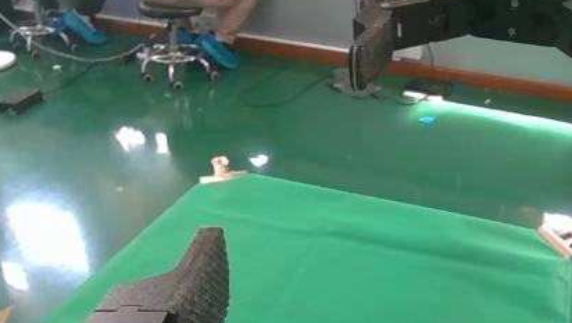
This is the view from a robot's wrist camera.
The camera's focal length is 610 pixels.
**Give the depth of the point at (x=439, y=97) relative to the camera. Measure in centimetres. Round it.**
Around 312 cm.

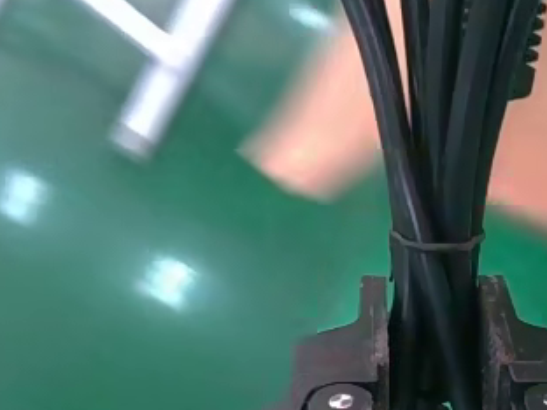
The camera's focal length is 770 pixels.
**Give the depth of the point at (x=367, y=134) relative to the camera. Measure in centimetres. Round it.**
Around 47 cm.

